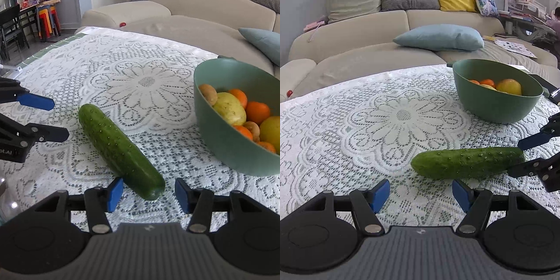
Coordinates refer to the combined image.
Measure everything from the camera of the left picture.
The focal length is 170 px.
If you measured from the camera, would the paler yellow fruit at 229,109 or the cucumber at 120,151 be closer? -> cucumber
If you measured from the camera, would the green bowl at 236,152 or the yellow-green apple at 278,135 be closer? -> green bowl
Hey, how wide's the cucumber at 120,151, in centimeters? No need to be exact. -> 3
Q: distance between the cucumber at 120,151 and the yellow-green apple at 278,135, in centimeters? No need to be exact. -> 20
